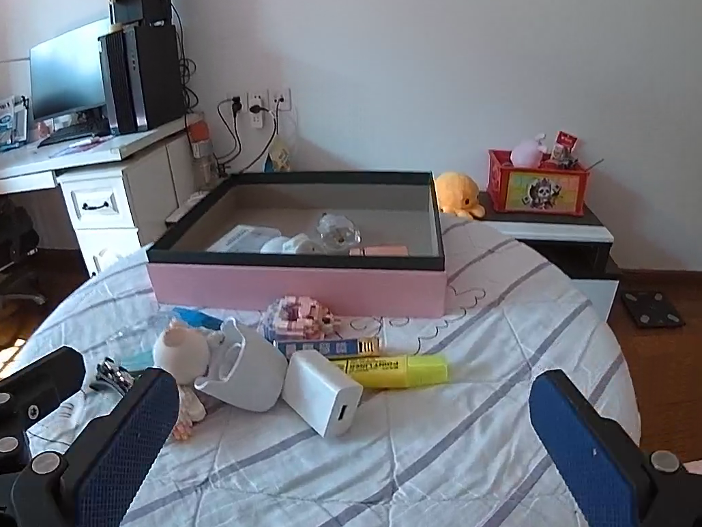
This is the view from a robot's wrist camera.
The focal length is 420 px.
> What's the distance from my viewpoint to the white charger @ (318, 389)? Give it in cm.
about 25.2 cm
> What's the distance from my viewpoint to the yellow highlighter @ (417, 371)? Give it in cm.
about 28.6 cm
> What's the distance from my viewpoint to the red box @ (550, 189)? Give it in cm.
about 128.9 cm
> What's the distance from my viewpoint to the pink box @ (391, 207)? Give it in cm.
about 56.6 cm
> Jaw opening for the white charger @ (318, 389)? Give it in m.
about 0.055 m
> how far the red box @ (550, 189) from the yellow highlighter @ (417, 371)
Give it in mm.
about 1216 mm
